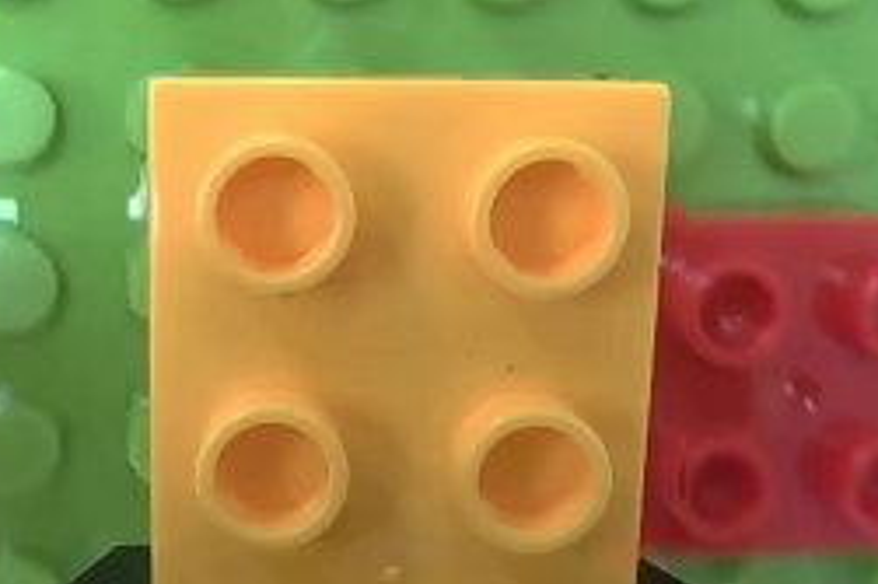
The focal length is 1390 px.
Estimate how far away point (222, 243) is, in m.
0.08
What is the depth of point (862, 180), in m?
0.14
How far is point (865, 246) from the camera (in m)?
0.13
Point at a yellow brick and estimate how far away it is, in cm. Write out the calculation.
Position in the image: (400, 515)
Edges: (152, 535), (638, 543)
Size in the image = √((638 - 152)² + (543 - 535)²) = 486 px
Actual size ≈ 3.2 cm
Distance from the camera = focal length × actual size / size in the image = 1390 × 3.2 / 486 = 9.2 cm
